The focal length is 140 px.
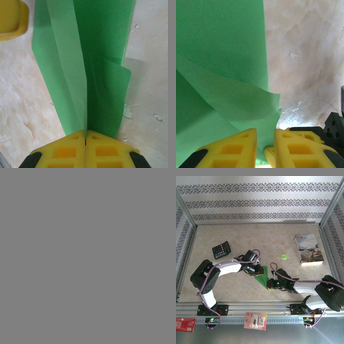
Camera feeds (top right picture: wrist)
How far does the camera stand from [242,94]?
0.11 m

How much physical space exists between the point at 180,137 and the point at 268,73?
87 mm

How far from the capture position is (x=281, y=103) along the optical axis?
0.528ft

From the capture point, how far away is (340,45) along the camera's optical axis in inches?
8.44

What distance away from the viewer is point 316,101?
0.721ft

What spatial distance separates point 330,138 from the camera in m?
0.15

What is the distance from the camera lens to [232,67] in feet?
0.35

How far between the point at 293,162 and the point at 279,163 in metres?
0.01

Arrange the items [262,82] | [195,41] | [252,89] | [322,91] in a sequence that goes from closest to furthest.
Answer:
[195,41], [252,89], [262,82], [322,91]

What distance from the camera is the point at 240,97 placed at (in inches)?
4.27

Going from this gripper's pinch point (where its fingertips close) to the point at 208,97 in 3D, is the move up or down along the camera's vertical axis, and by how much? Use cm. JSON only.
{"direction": "up", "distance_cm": 2.5}

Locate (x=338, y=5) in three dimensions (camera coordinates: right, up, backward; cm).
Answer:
(10.3, 10.3, -17.6)

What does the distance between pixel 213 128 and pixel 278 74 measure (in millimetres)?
79

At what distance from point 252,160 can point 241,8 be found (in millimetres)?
96

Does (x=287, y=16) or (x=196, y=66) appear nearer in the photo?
(x=196, y=66)

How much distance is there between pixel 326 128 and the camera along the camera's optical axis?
17.6 cm

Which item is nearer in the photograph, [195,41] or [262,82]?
[195,41]

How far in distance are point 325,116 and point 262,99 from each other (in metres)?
0.20

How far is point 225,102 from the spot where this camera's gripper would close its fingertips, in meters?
0.04

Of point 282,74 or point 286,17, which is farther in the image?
point 282,74

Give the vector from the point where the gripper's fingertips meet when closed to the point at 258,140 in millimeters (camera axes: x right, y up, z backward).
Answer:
(-5, -26, -55)

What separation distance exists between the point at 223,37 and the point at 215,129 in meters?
0.07

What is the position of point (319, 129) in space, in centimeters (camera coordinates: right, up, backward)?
(7.0, -5.4, -15.8)

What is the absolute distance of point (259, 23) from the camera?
4.31 inches

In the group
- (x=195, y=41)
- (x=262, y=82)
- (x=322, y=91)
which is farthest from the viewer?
(x=322, y=91)

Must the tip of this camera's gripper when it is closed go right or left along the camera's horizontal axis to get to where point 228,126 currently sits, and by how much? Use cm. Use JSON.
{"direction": "left", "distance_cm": 3.1}

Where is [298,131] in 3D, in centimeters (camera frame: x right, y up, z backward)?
(4.6, -5.6, -15.9)
